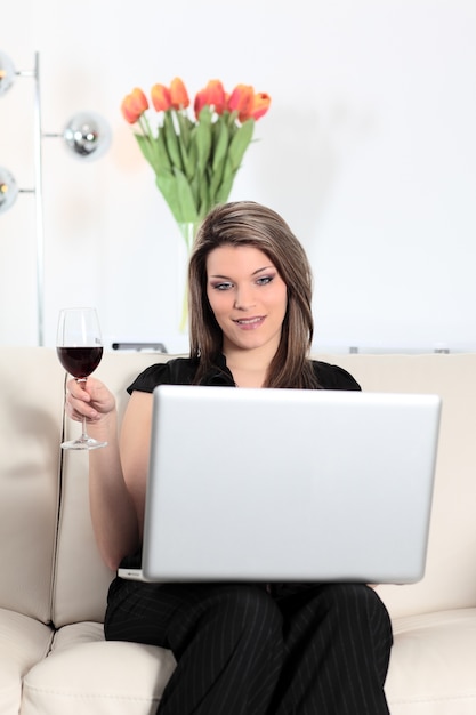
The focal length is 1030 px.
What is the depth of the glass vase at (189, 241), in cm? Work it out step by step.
Edge pixels: (187, 221), (187, 328)
Actual span ≈ 37.5 cm
Span in the image = 328 - 221 = 107 px
Distance from the camera = focal length · actual span / span in the image = 1030 · 37.5 / 107 = 361.0 cm
